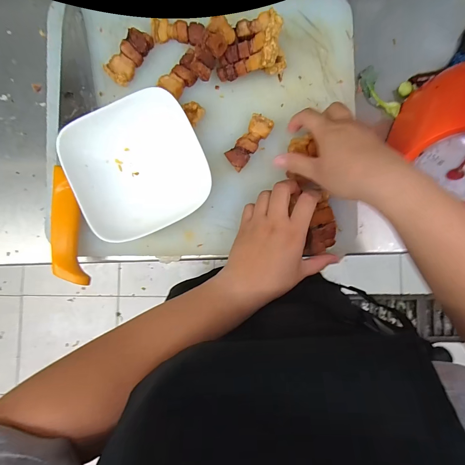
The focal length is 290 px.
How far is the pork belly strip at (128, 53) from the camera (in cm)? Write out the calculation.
Edges: (146, 32), (113, 81)
True size: about 7.2 cm
Size in pixels = sqrt((146 - 113)^2 + (81 - 32)^2) = 59 px
Distance = focal length * true size / size in pixels = 290 * 7.2 / 59 = 35.4 cm
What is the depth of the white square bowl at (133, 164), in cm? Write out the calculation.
Edges: (74, 194), (197, 138)
True size: about 16.0 cm
Size in pixels = sqrt((197 - 74)^2 + (194 - 138)^2) = 135 px
Distance = focal length * true size / size in pixels = 290 * 16.0 / 135 = 34.4 cm
